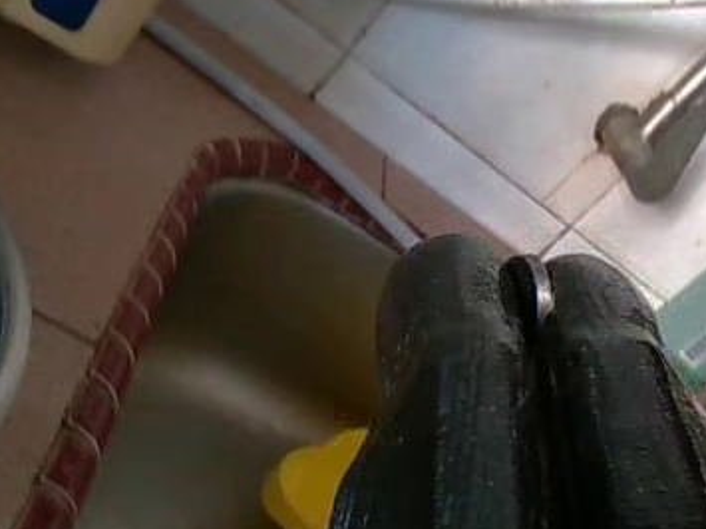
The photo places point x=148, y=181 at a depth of 33.6 centimeters.
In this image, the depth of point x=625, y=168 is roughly 46.6 centimeters.
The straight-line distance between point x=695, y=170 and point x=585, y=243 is 9.1 centimeters.
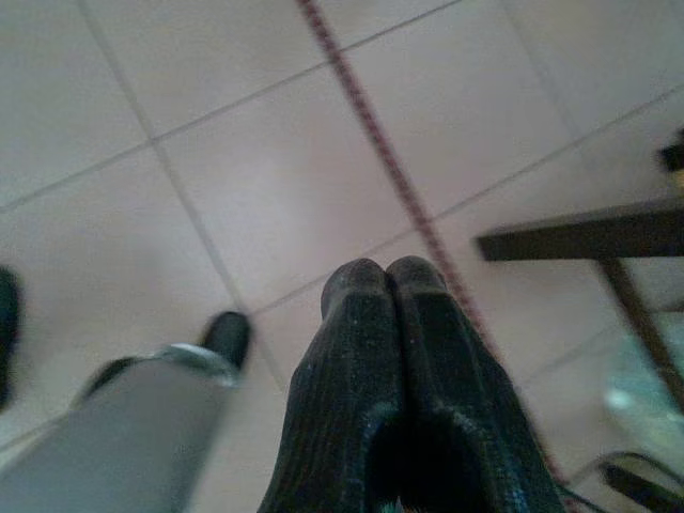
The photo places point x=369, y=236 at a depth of 67.0 centimeters.
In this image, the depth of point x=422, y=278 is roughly 8.4 centimeters.
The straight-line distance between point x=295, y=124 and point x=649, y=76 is 70.9 centimeters.
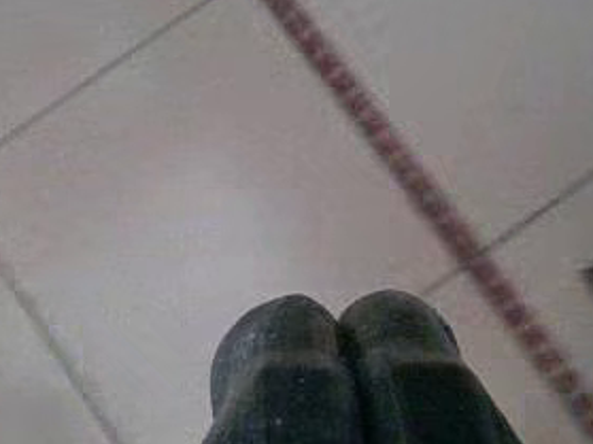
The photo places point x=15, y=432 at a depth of 64.2 centimeters.
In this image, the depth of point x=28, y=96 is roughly 68.9 centimeters.
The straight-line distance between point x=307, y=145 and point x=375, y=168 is 5.8 centimeters.
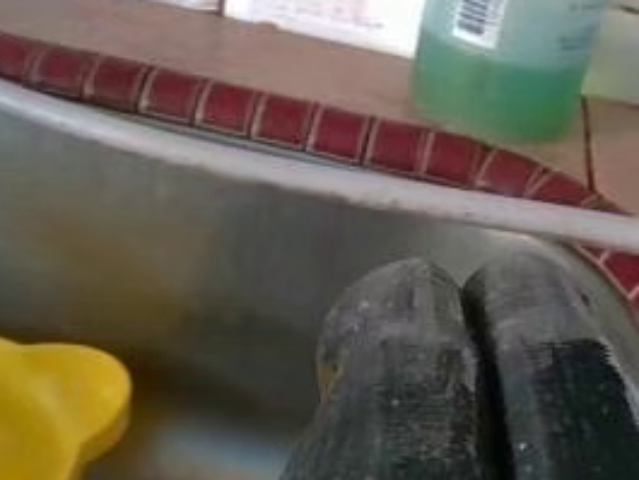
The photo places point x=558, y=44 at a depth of 31.8 centimeters.
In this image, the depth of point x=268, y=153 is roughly 33.3 centimeters.
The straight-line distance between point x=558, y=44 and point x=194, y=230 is 13.9 centimeters.
